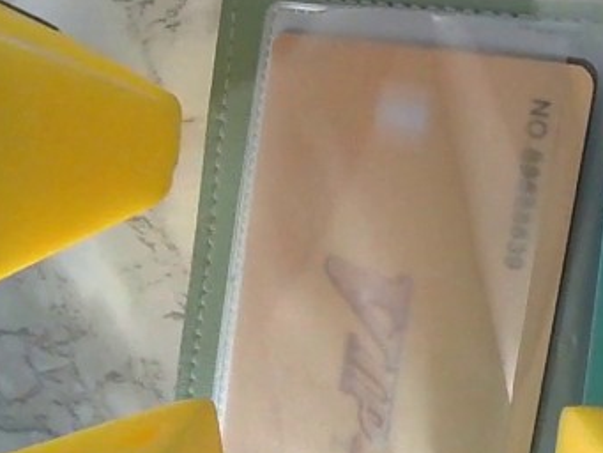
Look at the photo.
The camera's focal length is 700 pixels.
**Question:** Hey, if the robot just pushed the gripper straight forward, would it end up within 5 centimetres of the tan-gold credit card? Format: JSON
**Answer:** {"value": true}

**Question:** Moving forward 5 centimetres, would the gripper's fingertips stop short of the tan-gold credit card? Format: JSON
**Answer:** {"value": false}

